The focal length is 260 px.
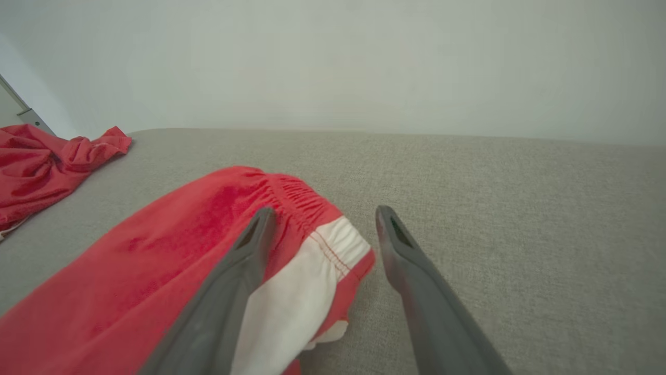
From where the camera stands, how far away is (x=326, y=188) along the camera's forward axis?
0.765ft

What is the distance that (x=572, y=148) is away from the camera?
235 millimetres

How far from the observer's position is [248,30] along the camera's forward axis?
1.430 ft

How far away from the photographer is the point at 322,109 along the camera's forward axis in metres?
0.488

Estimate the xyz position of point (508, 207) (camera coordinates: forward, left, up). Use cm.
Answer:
(18.8, -13.1, 0.1)

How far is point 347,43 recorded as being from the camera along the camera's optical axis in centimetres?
39.8

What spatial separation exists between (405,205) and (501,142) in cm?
14.3

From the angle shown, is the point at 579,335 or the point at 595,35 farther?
the point at 595,35

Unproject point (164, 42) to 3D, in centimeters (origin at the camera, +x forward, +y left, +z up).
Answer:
(50.6, 35.4, 34.3)

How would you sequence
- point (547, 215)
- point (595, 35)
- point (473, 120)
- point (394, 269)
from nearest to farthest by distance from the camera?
point (394, 269), point (547, 215), point (595, 35), point (473, 120)

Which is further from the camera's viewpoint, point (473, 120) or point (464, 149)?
point (473, 120)

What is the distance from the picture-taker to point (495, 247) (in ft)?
0.540

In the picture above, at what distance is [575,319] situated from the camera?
127 millimetres

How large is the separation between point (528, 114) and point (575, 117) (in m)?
0.061

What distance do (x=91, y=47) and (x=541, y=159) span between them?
92.8 centimetres

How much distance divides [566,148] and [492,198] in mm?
116

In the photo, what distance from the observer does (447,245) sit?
0.171 meters

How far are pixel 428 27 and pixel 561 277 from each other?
1.177 feet

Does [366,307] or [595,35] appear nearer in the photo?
[366,307]

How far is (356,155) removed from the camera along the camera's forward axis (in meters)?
0.275

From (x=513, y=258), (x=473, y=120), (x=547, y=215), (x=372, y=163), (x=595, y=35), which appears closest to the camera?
(x=513, y=258)

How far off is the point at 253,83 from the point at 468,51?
38.3 cm

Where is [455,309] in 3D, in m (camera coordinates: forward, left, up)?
(0.067, -0.032, -0.027)
